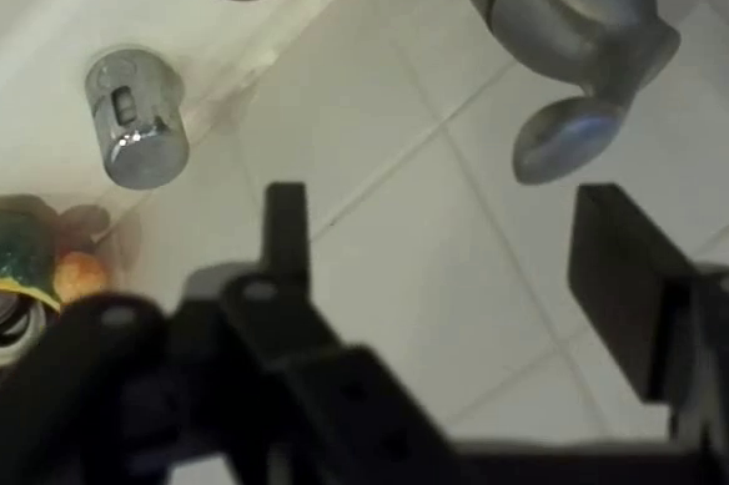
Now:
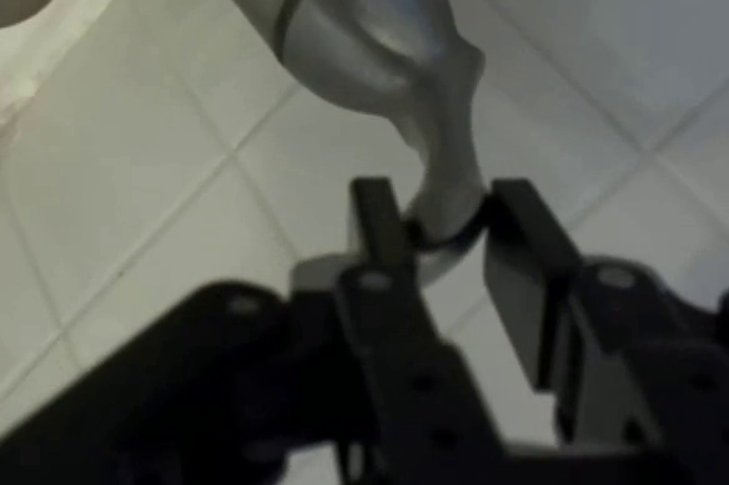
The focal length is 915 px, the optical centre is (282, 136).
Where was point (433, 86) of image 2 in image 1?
[620, 51]
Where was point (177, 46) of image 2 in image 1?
[404, 26]
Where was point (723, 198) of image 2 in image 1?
out of view
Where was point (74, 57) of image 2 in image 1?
[311, 32]
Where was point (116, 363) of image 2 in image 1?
on the gripper
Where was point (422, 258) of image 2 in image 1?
moved
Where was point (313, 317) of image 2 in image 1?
on the gripper
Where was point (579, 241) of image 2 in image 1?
out of view
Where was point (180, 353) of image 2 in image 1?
on the gripper
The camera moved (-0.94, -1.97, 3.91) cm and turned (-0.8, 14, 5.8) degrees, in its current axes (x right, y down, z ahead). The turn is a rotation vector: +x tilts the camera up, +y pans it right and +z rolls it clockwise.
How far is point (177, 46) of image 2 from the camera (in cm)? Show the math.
In image 1: (404, 26)
Lens distortion: small
With the camera's turn undone = (404, 26) rotated by (0.8, -14, -5.8) degrees = (167, 13)
Disparity in y = 13 - 46 = -33 px
Pixels from centre = 13 - 136 = -123 px
Depth = (focal length · move down - pixels from centre · move ahead) / disparity = (915 · (-1.97) - (-123) · 3.91) / (-33) = (-1802.55 - (-480.93)) / (-33) = -1321.62 / (-33) = 40.0 cm
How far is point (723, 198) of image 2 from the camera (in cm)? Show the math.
In image 1: out of view, so can't triangulate
Depth ≈ 25.7 cm
